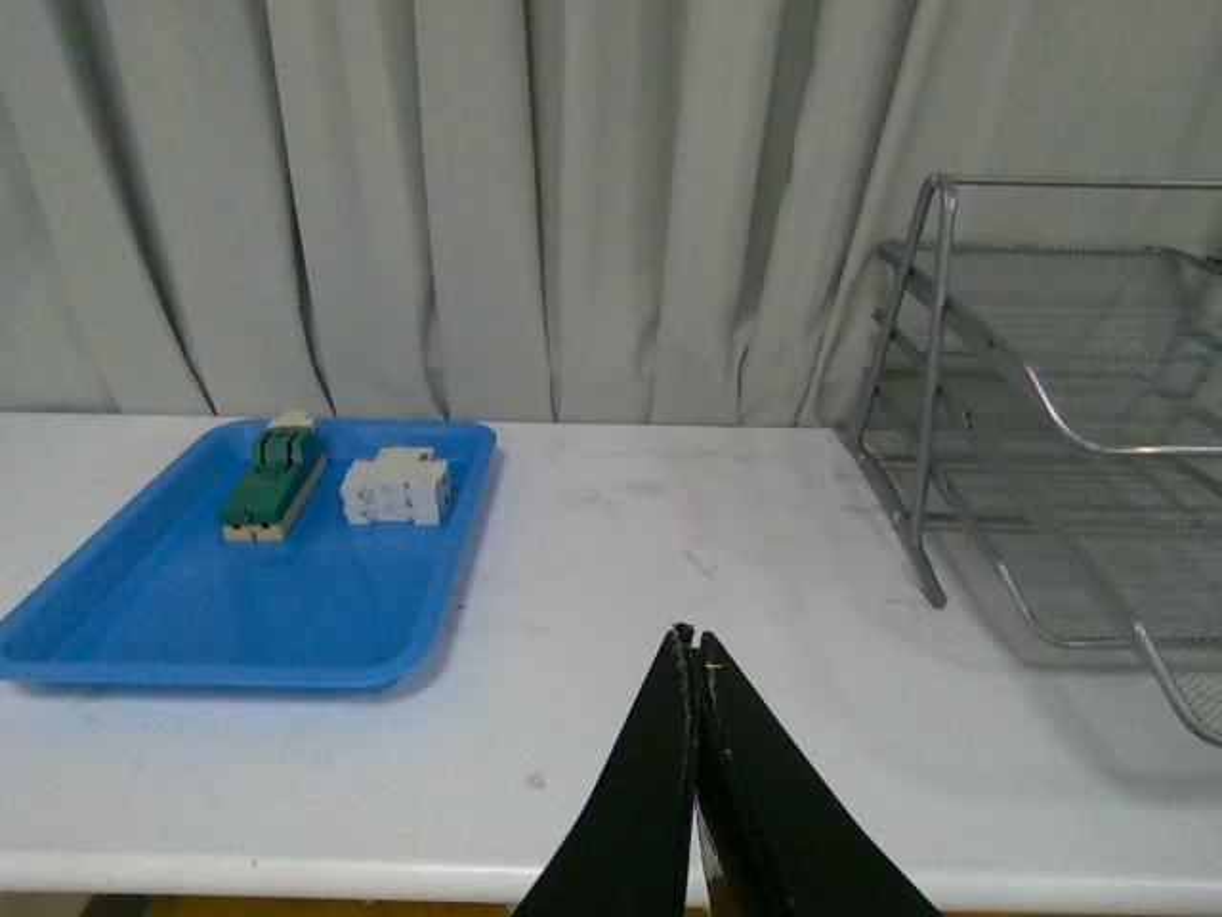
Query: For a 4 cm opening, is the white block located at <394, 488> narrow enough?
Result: nope
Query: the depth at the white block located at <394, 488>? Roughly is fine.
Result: around 58 cm
